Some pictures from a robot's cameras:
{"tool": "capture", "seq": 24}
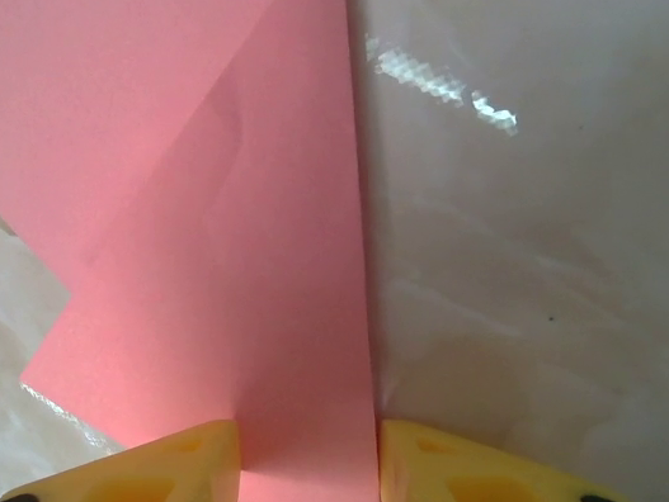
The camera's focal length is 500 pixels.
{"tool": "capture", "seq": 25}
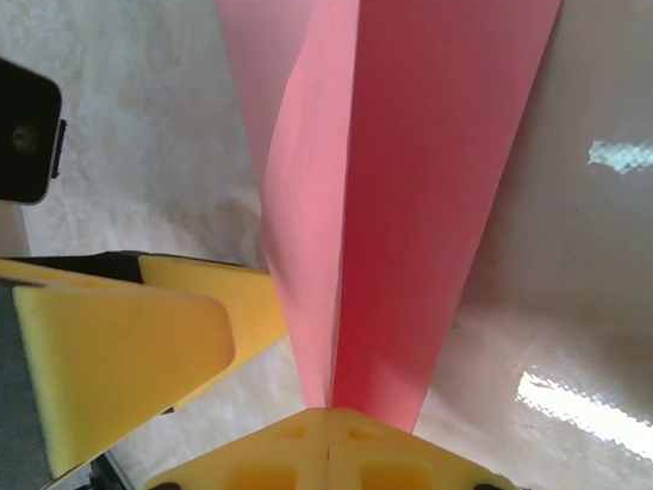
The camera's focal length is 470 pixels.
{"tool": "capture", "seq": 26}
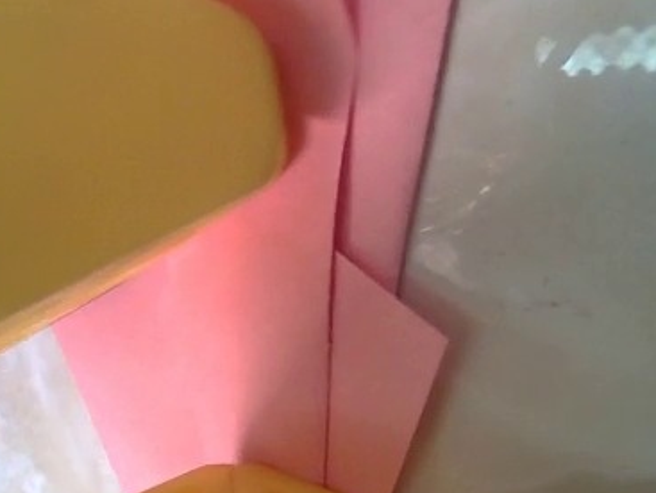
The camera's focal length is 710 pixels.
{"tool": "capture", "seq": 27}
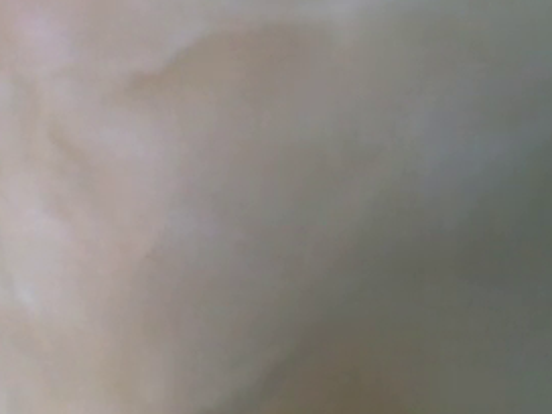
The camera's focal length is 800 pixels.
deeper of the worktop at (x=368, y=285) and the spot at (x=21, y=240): The spot at (x=21, y=240).
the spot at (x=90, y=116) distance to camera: 3.1 inches.
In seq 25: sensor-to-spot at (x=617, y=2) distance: 3.2 inches.
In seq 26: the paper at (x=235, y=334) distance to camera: 3.5 inches.
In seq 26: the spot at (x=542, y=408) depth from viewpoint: 2.5 inches.
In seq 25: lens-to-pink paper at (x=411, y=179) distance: 4.0 inches.
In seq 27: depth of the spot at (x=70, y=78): 3.1 inches.
